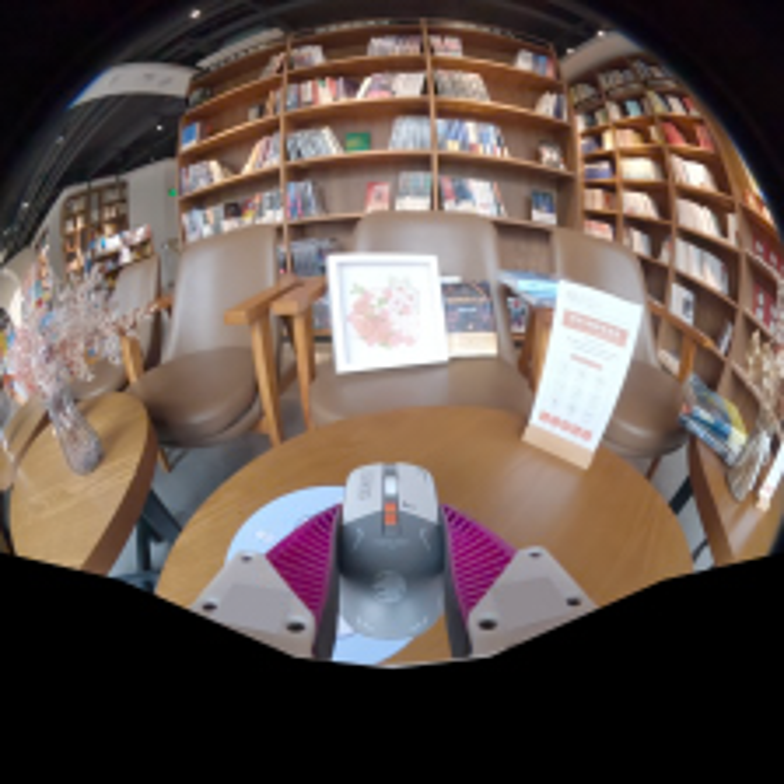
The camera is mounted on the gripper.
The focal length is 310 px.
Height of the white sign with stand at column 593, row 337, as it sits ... 20.7 centimeters.
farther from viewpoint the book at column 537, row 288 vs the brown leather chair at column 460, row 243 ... The brown leather chair.
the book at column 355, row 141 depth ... 138.8 centimeters.
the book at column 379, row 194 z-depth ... 163.3 centimeters.
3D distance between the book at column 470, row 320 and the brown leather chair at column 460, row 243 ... 25.5 centimeters.
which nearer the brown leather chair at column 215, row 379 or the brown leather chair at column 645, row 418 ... The brown leather chair at column 645, row 418.
